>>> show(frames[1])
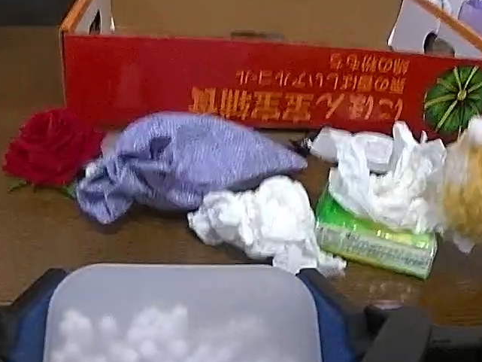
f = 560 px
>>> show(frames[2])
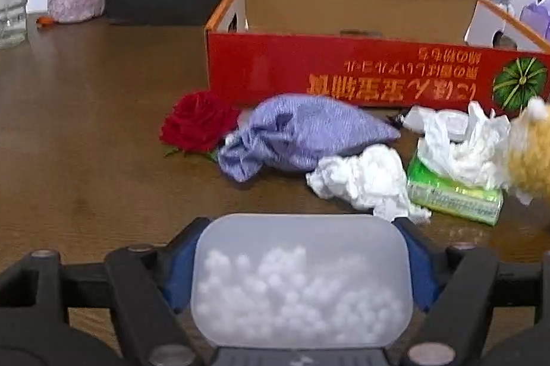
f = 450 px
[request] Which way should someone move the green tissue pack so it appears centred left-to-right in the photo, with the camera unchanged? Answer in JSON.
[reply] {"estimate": "left"}
